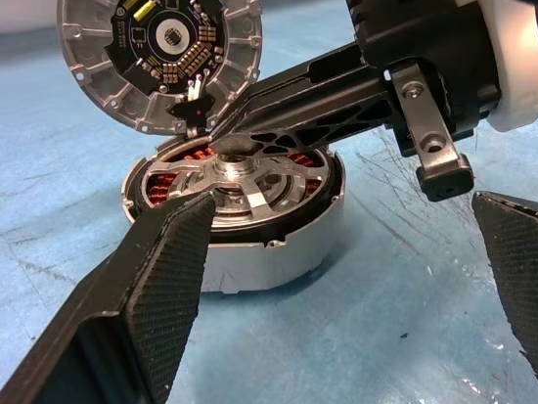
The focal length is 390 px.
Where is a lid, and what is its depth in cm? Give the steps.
Pixel: (159, 11)
Endpoints: (60, 35), (261, 35)
Size in pixels = 261 - 60 = 201 px
Real size ≈ 9.0 cm
Distance = focal length · real size / size in pixels = 390 · 9.0 / 201 = 17.5 cm
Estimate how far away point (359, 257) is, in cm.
17.6
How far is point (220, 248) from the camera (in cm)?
13.3
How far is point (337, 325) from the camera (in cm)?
14.8
